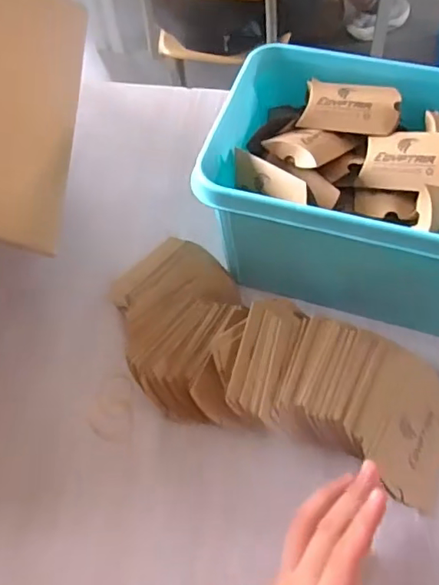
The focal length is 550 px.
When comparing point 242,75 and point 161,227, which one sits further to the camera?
point 161,227

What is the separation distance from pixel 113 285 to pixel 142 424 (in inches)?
5.16

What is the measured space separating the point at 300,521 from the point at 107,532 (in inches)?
5.90

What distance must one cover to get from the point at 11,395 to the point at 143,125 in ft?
1.192

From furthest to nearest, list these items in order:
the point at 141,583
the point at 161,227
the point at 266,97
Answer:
the point at 161,227
the point at 266,97
the point at 141,583

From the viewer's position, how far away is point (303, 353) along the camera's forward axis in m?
0.471

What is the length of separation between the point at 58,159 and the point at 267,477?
0.327 m

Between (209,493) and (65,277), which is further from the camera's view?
(65,277)

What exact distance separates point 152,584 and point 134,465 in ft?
0.263

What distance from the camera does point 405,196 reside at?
43.1 cm

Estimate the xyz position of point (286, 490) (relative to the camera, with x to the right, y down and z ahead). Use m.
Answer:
(0.052, 0.149, 0.458)

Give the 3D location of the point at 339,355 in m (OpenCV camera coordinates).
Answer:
(0.100, 0.050, 0.468)

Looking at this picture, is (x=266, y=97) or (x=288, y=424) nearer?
(x=288, y=424)

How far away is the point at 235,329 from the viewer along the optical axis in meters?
0.473

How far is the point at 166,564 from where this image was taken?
44.1 cm

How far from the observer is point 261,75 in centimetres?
49.8

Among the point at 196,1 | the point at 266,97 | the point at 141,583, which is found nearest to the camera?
the point at 141,583

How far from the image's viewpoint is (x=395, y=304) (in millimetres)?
511

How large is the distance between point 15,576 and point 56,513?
4.6 centimetres

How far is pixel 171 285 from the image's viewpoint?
0.519 meters

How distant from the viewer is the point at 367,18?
1742 mm

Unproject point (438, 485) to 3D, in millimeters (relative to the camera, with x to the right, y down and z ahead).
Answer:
(169, 145, 452)

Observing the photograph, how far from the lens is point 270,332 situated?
47.5 centimetres
